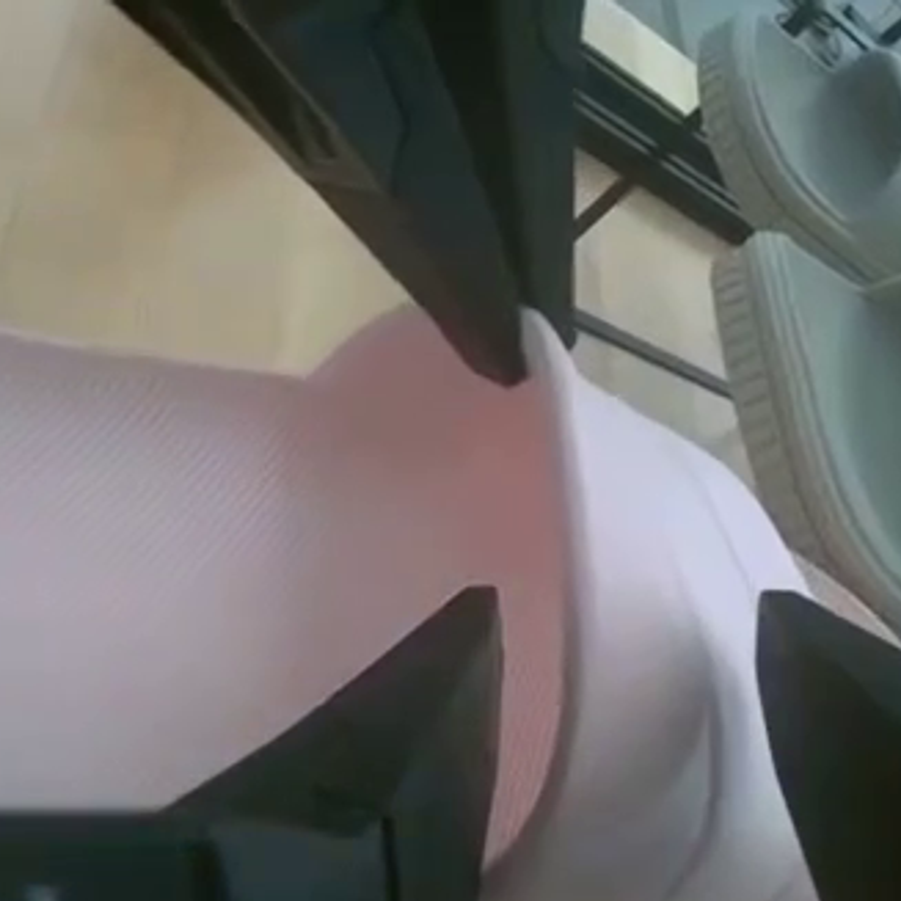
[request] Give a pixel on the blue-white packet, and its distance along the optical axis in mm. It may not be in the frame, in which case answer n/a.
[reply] n/a
